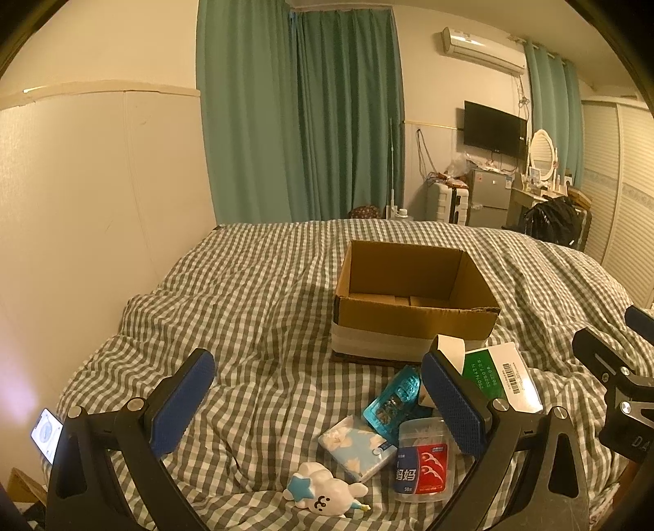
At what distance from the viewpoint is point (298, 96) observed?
1859 millimetres

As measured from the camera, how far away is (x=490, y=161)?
1800 mm

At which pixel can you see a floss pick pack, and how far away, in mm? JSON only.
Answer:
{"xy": [423, 462], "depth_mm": 174}

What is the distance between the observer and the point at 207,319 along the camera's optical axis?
42.0 cm

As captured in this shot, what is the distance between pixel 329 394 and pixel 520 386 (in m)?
0.235

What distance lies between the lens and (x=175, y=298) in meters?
0.465

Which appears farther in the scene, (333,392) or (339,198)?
(339,198)

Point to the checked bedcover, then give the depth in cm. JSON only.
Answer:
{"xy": [254, 294], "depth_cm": 48.6}

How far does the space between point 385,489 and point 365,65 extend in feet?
8.910

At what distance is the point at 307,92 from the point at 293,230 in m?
1.918

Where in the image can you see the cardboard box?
(413, 302)

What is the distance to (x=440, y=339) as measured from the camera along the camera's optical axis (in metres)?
0.233

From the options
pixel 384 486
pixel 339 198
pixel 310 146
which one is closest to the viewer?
pixel 384 486

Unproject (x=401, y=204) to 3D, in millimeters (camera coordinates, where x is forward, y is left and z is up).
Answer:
(2273, -821, 727)

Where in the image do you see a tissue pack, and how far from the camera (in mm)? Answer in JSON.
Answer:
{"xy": [356, 447], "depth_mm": 214}

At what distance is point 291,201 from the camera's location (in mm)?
1864

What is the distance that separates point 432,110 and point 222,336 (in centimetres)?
246.0

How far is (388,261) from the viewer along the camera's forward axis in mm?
447

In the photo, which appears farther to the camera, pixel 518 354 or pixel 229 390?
pixel 229 390

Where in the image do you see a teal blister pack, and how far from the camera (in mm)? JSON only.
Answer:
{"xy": [395, 400], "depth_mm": 252}

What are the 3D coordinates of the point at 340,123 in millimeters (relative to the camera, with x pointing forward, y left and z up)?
(2050, -221, 1470)

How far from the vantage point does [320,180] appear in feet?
7.656
